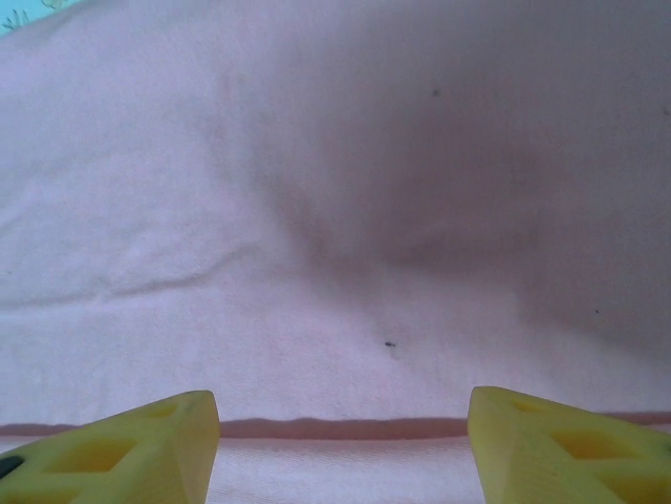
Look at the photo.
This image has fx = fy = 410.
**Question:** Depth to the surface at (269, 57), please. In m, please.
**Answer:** 0.141

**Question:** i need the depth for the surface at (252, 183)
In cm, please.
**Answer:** 14.6

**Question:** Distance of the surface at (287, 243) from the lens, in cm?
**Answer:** 14.3

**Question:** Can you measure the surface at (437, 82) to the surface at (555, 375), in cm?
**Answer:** 9.2

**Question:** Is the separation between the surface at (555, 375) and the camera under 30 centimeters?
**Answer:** yes

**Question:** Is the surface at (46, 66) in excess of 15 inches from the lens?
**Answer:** no

